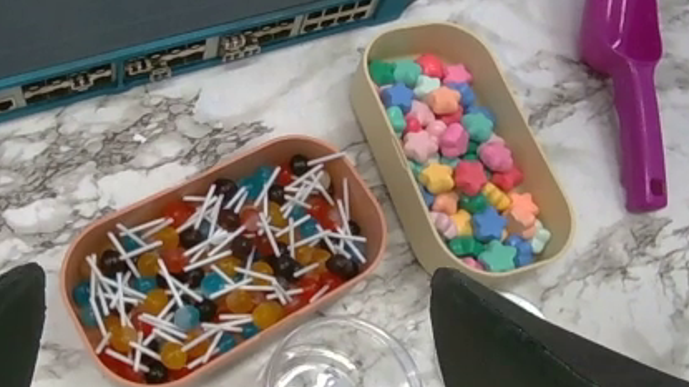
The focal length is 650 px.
Prompt: Figure out the distance from the fingertips to the tan oval tray near column 273, row 151. I need it in cm. Just the number.
Response: 26.7

Prompt: Distance of the beige tray near column 450, row 42 from the gripper fingertips? I need it in cm. Just the number.
Response: 38.7

